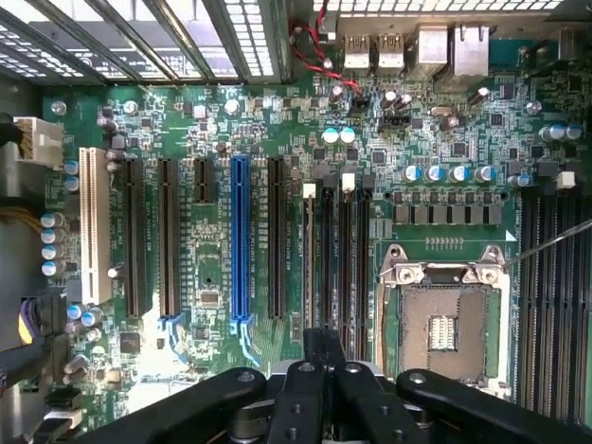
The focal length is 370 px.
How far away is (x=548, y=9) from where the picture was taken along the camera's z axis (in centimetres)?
17.0

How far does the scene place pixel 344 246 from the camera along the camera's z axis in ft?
0.694

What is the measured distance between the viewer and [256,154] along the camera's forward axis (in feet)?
0.699

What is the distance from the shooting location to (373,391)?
94 mm

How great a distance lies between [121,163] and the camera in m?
0.207

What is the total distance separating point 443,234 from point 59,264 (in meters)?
0.221

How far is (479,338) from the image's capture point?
8.40 inches

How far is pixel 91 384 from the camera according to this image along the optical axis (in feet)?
0.714

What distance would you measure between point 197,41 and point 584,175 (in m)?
0.216

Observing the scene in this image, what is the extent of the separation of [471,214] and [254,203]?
12.1 centimetres

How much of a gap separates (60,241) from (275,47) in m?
0.162

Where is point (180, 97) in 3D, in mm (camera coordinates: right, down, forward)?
(-66, -71, 212)

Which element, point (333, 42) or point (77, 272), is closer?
point (333, 42)

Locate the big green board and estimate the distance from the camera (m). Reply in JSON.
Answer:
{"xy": [209, 279], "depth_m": 0.215}

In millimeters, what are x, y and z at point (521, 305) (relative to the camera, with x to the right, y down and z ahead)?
(130, 48, 213)

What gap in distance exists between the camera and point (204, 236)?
0.215 meters

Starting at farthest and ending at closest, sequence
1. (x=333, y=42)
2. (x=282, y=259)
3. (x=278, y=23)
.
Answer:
(x=282, y=259) → (x=333, y=42) → (x=278, y=23)

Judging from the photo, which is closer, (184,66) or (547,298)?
(184,66)
